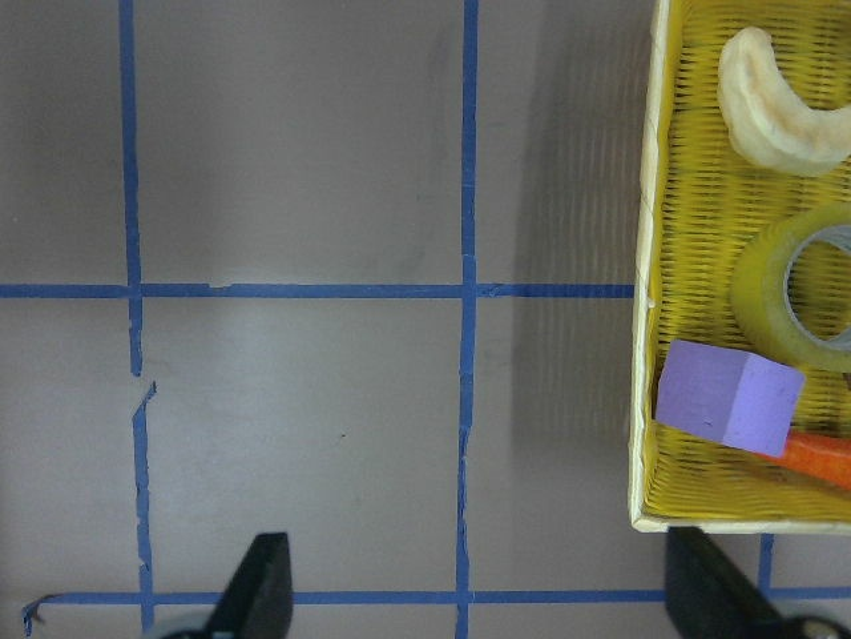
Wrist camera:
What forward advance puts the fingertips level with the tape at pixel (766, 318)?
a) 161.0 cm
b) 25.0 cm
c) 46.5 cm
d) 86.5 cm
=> b
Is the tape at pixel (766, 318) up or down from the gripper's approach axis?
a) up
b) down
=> a
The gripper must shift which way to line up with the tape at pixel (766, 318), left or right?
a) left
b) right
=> b
